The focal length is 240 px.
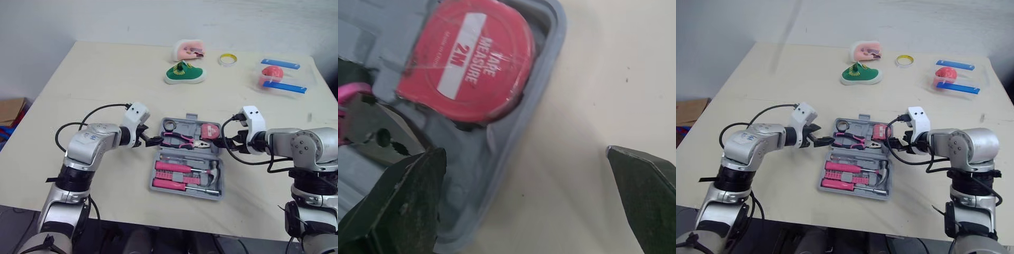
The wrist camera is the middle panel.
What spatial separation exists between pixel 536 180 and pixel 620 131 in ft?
0.141

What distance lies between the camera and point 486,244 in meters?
0.107

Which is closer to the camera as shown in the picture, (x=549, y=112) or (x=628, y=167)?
(x=628, y=167)

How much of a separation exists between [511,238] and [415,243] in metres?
0.052

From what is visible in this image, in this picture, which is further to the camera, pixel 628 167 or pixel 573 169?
pixel 573 169

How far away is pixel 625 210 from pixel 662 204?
0.023 m

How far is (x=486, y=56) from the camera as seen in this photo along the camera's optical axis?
0.091 m

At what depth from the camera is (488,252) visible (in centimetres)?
10.7

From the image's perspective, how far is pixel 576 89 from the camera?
0.352ft

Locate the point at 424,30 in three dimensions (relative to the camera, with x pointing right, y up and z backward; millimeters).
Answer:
(-35, 41, -102)

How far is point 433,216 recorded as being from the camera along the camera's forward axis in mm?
80

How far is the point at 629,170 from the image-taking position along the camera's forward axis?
3.24 inches

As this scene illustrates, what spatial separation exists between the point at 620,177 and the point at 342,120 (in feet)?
0.413

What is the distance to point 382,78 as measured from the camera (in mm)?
112

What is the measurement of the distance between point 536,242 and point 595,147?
0.163 ft

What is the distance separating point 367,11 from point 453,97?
72 millimetres

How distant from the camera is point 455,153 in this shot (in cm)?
10.5

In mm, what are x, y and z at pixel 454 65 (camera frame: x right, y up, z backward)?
(-21, 24, -94)

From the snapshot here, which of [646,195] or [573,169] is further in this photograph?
[573,169]

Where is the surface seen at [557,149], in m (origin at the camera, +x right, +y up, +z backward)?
(0.022, -0.010, -0.107)

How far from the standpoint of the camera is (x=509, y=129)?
8.9 cm
